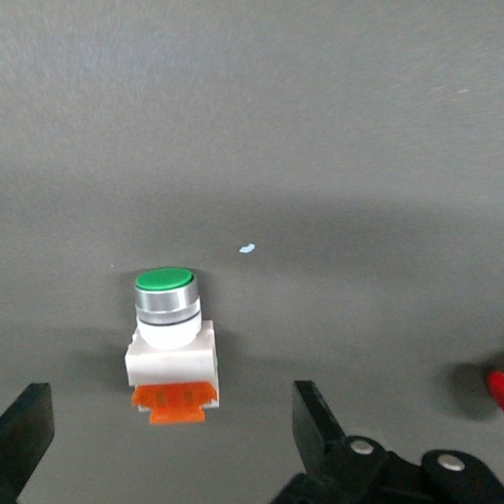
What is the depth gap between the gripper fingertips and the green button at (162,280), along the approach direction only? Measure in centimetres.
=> 1.7 centimetres.
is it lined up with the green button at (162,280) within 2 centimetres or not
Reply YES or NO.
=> NO.
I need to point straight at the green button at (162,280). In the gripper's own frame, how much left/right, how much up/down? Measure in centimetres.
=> 0.6 centimetres left, 5.0 centimetres up.
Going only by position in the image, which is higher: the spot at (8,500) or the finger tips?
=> The finger tips.
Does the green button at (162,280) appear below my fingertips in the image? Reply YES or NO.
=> NO.
